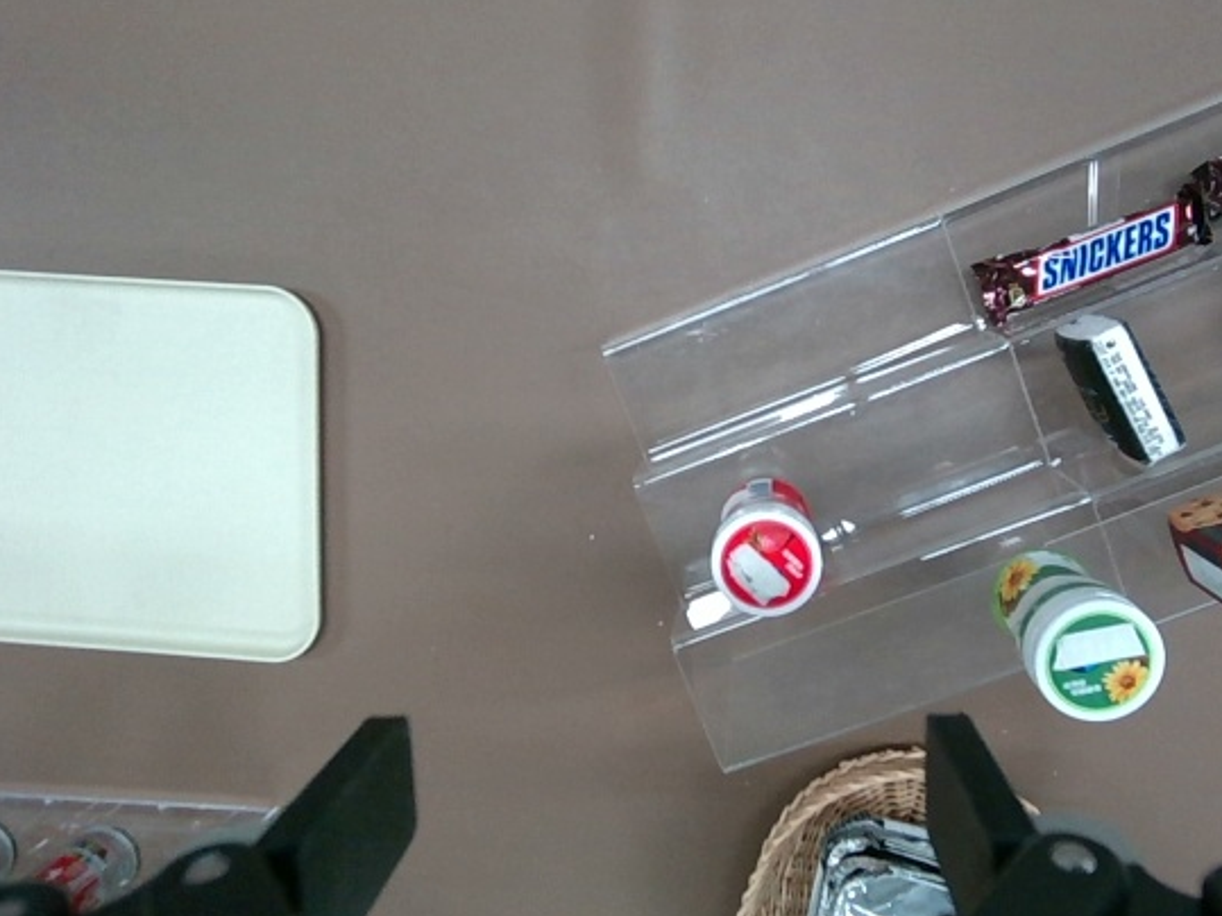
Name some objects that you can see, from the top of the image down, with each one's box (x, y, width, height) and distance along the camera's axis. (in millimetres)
- chocolate bar: [970, 186, 241, 140]; 478 mm
- chocolate bar: [1054, 315, 132, 150]; 426 mm
- red and silver can: [710, 478, 113, 139]; 394 mm

